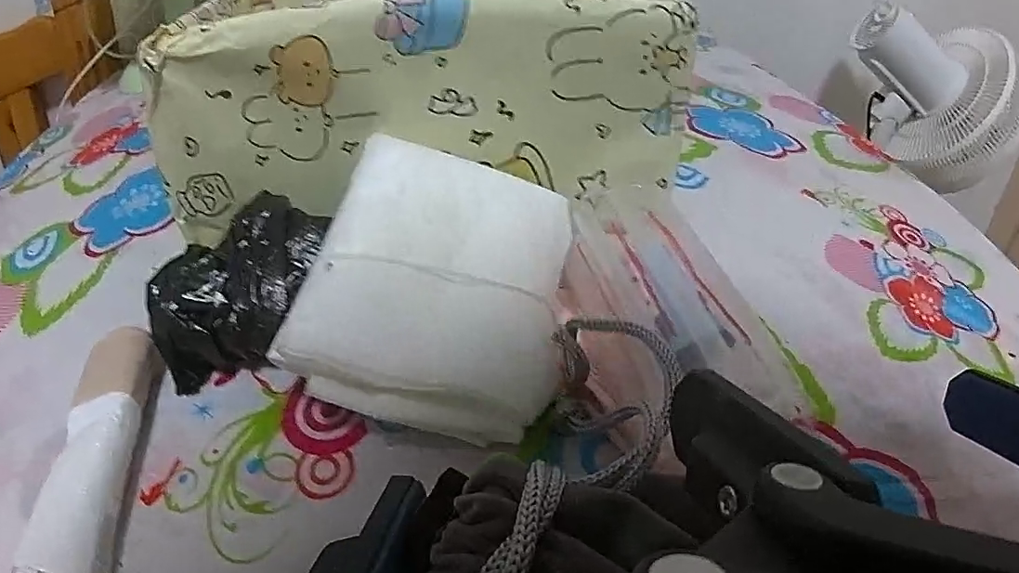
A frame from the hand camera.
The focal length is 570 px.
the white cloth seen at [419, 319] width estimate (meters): 0.07
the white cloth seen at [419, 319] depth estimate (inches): 6
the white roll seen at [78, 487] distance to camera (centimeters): 11
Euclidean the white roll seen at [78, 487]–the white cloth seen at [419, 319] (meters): 0.11
